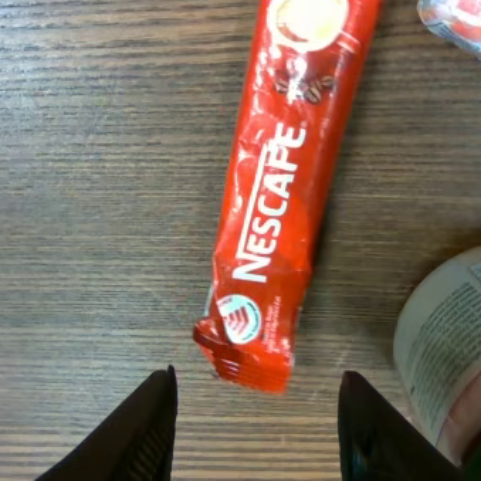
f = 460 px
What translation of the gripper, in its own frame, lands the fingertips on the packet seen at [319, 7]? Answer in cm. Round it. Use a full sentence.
For the tool tip to get to the packet seen at [319, 7], move it 2 cm right, 7 cm up and 5 cm forward.

